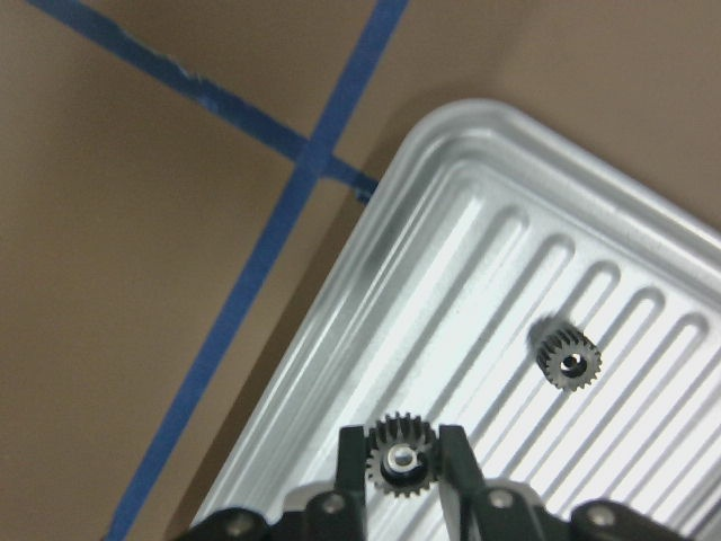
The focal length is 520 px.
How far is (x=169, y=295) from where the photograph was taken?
0.698 feet

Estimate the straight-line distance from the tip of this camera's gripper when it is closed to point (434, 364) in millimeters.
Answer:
56

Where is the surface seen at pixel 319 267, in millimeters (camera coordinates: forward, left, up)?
(205, 17, 1)

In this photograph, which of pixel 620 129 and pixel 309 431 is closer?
pixel 620 129

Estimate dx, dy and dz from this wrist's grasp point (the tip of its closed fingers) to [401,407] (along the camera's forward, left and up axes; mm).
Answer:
(54, -4, 2)

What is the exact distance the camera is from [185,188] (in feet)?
0.66

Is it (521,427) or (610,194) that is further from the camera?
(521,427)

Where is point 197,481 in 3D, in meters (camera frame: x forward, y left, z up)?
(0.231, 0.073, -0.093)

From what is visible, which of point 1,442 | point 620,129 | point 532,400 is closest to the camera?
point 620,129

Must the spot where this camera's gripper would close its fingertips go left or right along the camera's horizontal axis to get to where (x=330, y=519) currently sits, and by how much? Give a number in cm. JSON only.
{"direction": "left", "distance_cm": 1.8}

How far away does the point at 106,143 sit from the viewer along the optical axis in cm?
20.0

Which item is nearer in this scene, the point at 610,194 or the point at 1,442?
the point at 610,194

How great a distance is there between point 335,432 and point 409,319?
0.06m

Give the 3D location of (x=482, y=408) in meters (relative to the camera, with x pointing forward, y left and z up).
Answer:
(0.213, -0.049, -0.056)

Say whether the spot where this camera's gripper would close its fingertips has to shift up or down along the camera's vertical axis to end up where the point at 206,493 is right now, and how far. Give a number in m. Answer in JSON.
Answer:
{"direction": "down", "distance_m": 0.041}

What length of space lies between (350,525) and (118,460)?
16.9cm

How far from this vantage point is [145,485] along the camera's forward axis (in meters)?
0.23

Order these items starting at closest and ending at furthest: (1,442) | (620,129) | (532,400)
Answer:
(620,129), (532,400), (1,442)

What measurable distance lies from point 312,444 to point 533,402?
9.2 centimetres

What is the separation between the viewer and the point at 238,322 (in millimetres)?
213

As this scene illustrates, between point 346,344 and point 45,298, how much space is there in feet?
0.41

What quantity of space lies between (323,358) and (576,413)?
0.10 meters

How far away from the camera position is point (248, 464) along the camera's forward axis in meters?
0.22

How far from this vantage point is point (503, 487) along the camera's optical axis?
115 millimetres

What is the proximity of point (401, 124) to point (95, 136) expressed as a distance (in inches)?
4.60

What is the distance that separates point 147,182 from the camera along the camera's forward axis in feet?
0.66

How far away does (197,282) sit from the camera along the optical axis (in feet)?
0.69
